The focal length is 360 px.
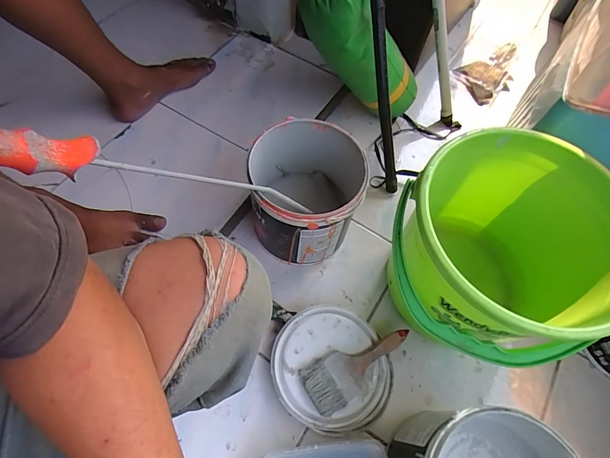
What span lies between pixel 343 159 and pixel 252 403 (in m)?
0.417

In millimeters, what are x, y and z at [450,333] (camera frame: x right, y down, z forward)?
(194, 139, 482)

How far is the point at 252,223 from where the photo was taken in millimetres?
663

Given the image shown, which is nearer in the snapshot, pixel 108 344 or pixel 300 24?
pixel 108 344

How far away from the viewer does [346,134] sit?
57.6 cm

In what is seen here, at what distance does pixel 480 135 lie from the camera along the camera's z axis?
51.0cm

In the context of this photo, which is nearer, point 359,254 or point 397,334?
point 397,334

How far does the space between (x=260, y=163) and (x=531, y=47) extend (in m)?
1.005

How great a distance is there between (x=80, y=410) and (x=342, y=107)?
0.793 metres

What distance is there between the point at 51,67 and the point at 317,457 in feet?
3.164

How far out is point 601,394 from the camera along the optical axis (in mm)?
600

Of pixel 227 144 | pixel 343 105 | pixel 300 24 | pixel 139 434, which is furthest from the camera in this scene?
pixel 300 24

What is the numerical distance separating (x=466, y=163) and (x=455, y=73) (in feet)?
1.760

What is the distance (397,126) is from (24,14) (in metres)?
0.694

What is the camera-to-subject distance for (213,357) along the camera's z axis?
29.7cm

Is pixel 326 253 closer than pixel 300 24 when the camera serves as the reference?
Yes

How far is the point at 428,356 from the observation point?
59.8 centimetres

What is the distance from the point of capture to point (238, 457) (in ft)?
1.679

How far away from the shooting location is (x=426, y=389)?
577 mm

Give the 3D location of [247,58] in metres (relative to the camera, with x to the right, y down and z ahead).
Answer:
(-0.143, -0.422, 0.897)

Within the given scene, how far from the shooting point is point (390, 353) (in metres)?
0.579

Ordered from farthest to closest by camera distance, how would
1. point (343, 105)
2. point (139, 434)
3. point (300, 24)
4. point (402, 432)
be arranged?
1. point (300, 24)
2. point (343, 105)
3. point (402, 432)
4. point (139, 434)

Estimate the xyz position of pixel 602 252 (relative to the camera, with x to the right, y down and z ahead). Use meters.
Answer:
(0.454, 0.036, 0.551)
